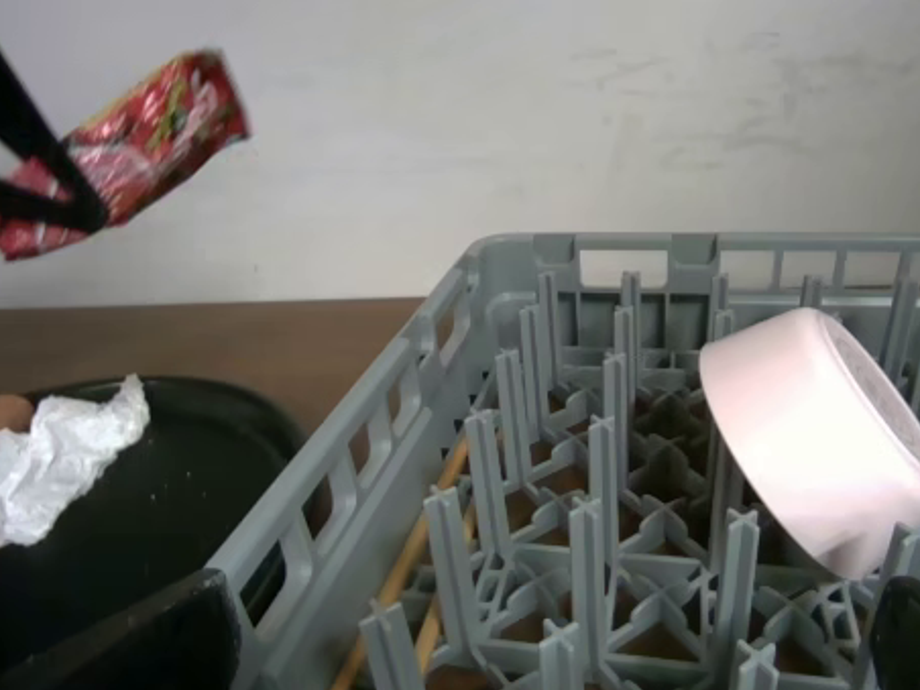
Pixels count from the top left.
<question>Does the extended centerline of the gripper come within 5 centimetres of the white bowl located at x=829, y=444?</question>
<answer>No.</answer>
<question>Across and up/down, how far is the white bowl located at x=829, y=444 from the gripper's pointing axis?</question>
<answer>Right: 10.4 centimetres, down: 5.7 centimetres.</answer>
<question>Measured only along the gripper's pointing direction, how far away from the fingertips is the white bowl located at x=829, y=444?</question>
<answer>Around 13.7 centimetres.</answer>
